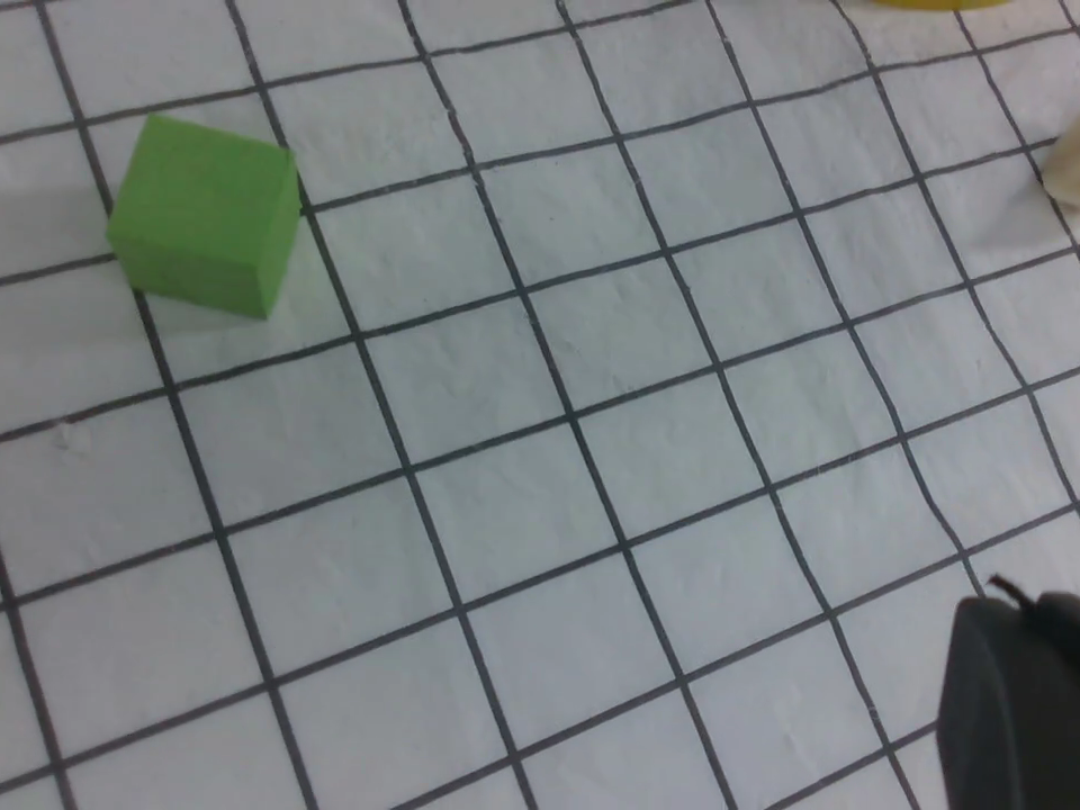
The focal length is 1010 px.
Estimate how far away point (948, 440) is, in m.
0.314
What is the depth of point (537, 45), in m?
0.317
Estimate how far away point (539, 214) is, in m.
0.300
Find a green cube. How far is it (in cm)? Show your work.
Pixel: (205, 212)
Edges: (184, 299), (225, 132)
Apparent span = √((225 − 184)² + (299 − 132)²) = 172 px
Physical span ≈ 4.4 cm
Distance = focal length × physical span / apparent span = 1010 × 4.4 / 172 = 25.8 cm
